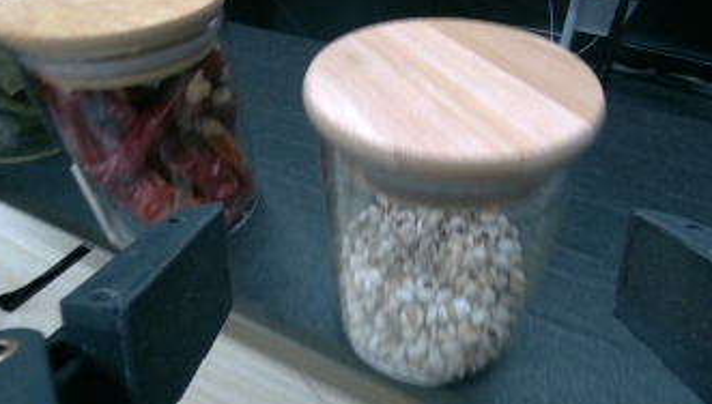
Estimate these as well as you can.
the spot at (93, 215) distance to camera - 20.1 cm
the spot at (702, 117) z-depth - 169.5 cm
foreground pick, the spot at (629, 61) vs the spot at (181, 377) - the spot at (181, 377)
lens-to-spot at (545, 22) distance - 202.9 cm
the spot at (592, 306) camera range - 15.7 cm
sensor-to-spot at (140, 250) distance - 7.6 cm
